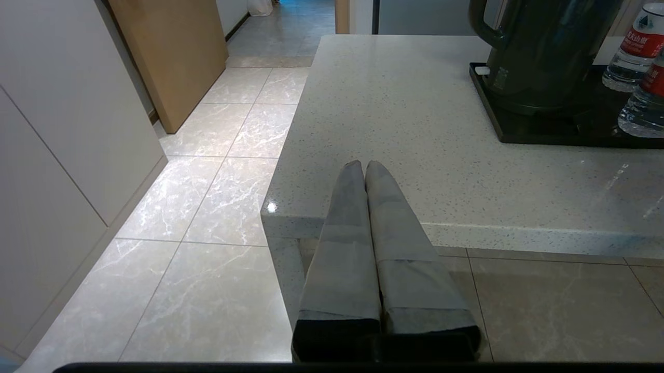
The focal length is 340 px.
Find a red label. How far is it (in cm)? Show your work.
Pixel: (653, 78)
Endpoints: (652, 64), (652, 93)
Size in pixels = 93 − 64 = 29 px
Physical size ≈ 3.6 cm
Depth = focal length × physical size / size in pixels = 340 × 3.6 / 29 = 42.2 cm
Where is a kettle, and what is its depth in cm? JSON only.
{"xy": [547, 38], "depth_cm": 42.5}
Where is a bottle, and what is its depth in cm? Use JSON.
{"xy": [641, 44], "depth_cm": 49.7}
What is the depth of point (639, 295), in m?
1.093
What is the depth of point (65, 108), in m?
1.078
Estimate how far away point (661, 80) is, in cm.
41.6
